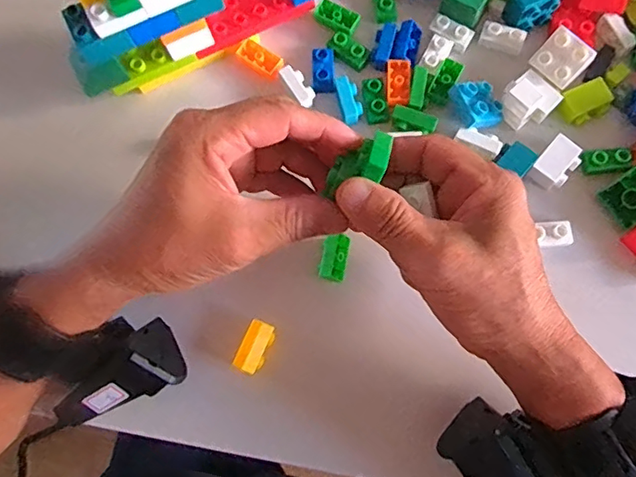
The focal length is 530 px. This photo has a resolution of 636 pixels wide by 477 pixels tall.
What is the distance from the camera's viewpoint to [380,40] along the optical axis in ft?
1.258

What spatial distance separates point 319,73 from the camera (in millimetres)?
379

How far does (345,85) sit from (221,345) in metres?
0.201

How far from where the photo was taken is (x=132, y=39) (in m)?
0.345

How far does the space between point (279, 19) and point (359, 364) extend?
25.7cm

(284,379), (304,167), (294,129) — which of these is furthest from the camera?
(284,379)

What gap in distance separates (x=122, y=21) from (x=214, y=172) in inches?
5.67

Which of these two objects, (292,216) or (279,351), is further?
(279,351)

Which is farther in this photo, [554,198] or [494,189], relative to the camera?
[554,198]

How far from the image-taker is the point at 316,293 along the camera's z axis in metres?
0.356

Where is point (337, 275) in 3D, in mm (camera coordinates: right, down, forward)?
(13, 25, 349)

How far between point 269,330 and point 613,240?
0.239 meters

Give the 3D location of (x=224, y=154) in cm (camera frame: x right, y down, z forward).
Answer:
(-4.5, -4.0, 25.7)

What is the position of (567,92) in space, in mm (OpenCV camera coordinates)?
(179, -104, 366)

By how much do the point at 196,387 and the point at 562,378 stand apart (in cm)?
22.3

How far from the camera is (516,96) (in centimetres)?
34.5

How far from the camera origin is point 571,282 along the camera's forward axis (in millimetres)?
349

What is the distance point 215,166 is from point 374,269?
145mm

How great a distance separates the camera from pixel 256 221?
0.862 feet

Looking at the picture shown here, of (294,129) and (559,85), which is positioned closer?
(294,129)

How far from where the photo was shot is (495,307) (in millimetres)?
241

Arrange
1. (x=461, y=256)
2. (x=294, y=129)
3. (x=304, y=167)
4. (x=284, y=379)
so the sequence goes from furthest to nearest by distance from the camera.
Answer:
(x=284, y=379) > (x=304, y=167) > (x=294, y=129) > (x=461, y=256)

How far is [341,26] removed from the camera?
1.274ft
